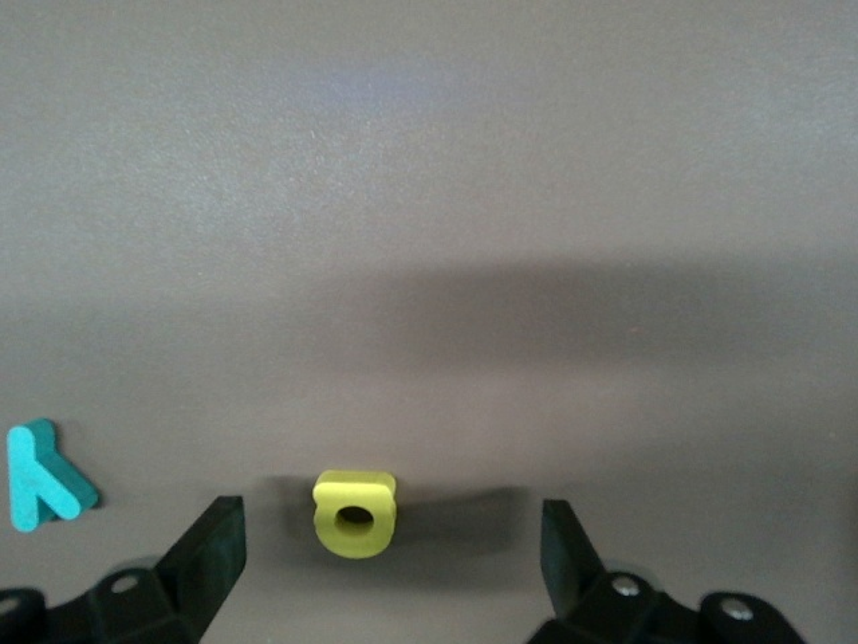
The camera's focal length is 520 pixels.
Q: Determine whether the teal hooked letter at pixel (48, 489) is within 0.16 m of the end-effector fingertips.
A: yes
